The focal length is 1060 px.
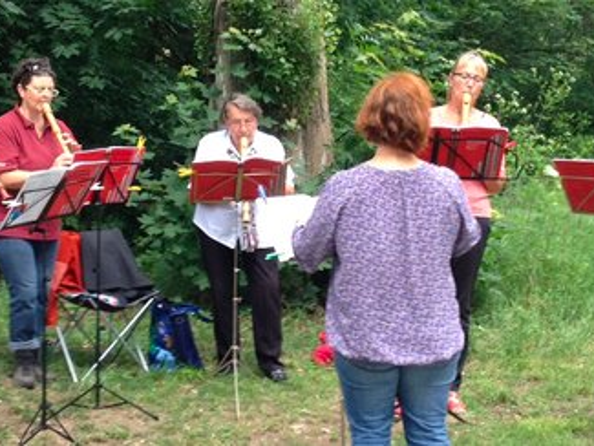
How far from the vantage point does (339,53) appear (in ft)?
27.0

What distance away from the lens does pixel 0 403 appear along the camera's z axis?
5643 mm

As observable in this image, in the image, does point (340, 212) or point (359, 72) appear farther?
point (359, 72)

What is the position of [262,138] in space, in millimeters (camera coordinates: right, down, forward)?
(-198, -482, 6012)

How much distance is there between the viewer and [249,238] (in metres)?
5.93

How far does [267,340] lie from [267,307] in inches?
7.7

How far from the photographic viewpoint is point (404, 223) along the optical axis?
3.27 metres

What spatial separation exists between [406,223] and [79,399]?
9.71ft

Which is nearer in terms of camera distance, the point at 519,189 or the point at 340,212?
the point at 340,212

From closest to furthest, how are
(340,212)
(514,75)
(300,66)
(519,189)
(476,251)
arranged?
(340,212), (476,251), (300,66), (519,189), (514,75)

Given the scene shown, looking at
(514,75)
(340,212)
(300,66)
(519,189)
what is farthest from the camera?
(514,75)

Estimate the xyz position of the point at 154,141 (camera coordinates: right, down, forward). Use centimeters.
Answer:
(-129, -74, 953)

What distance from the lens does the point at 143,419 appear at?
548 cm

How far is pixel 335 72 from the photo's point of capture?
815 cm

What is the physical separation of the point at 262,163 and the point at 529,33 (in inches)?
508

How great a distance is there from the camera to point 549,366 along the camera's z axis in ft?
22.1

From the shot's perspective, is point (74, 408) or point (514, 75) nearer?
point (74, 408)

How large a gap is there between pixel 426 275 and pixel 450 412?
2.54 m

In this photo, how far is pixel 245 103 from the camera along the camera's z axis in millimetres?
5860

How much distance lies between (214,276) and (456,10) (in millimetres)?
10720

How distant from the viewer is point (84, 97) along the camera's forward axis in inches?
380

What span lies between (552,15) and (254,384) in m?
12.3

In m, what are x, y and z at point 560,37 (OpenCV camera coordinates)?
(4.35, -3.08, 18.01)
